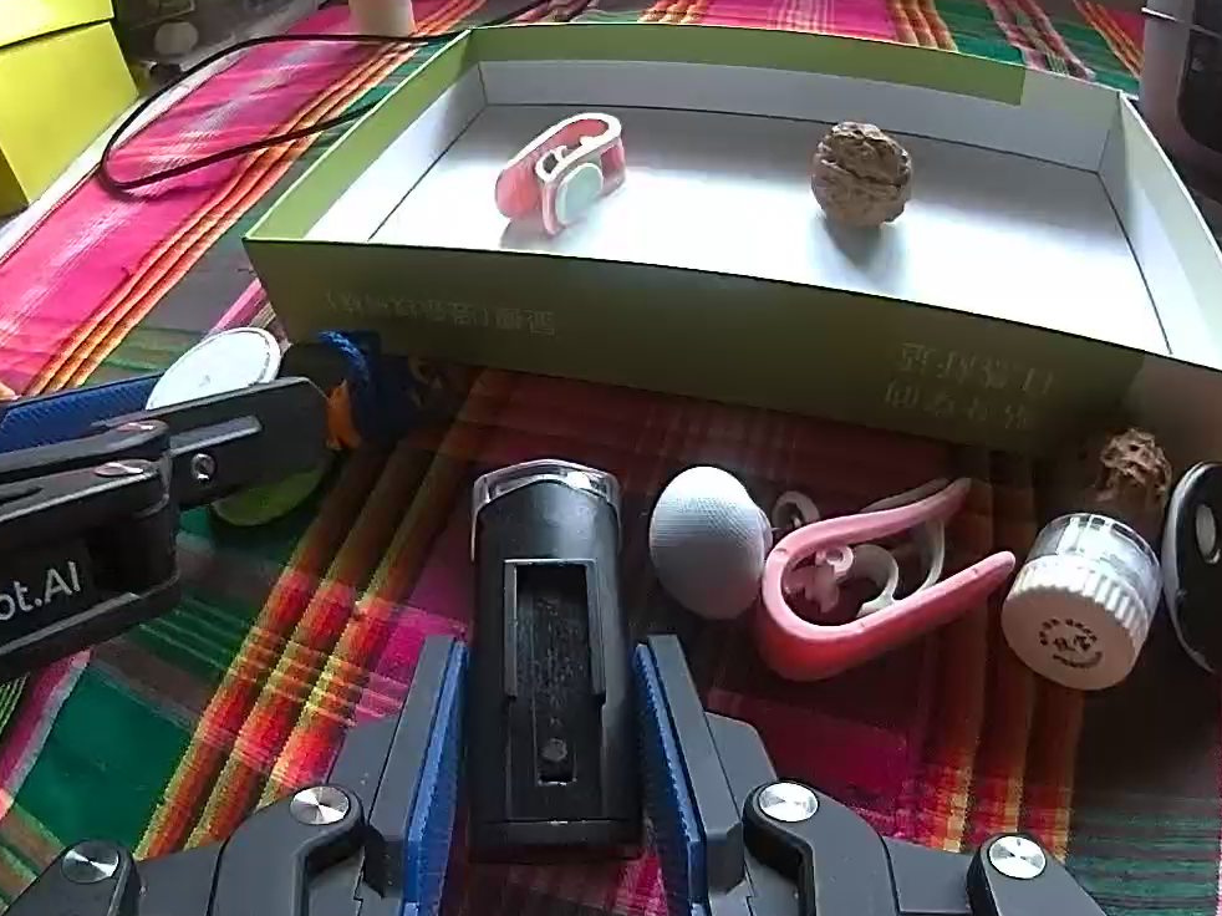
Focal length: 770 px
the white ball located at (709, 533) grasp width (m) = 0.020
the white ball located at (709, 533) depth (m) = 0.122
